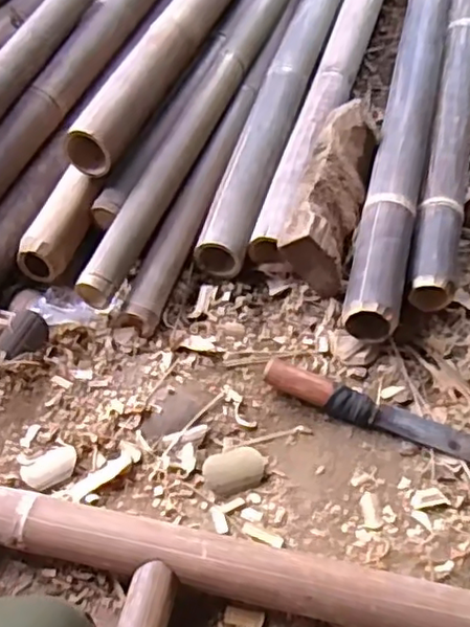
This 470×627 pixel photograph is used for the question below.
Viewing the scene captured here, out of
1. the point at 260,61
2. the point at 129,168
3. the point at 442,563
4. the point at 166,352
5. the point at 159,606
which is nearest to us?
the point at 159,606

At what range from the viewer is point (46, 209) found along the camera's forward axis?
898 millimetres

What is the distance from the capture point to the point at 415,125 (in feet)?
3.335

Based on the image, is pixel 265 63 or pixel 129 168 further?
pixel 265 63

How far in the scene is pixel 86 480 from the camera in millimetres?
750

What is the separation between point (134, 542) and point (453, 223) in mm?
591

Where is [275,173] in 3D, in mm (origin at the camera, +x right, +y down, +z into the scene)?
(54, -193, 978)

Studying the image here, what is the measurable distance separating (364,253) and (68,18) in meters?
0.576

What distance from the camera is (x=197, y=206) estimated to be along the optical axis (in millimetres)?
958

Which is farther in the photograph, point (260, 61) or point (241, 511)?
point (260, 61)

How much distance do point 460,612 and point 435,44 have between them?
35.05 inches

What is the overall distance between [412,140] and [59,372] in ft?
1.936

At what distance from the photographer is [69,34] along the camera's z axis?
1033 millimetres

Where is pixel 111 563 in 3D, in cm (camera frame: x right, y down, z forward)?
(-12.8, 25.9, 66.0)

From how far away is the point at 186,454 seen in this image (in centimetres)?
76.8

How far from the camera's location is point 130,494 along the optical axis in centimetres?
74.4

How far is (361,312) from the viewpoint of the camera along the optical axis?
0.819 meters

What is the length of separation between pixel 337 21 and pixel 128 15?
35.9cm

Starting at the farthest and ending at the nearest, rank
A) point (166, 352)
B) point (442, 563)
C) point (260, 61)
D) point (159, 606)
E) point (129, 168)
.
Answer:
1. point (260, 61)
2. point (129, 168)
3. point (166, 352)
4. point (442, 563)
5. point (159, 606)

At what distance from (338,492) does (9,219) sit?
1.816 feet

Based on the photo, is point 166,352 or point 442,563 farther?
point 166,352

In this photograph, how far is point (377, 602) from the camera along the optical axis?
0.625m

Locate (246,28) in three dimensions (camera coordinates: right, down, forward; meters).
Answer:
(0.013, -0.449, 1.127)
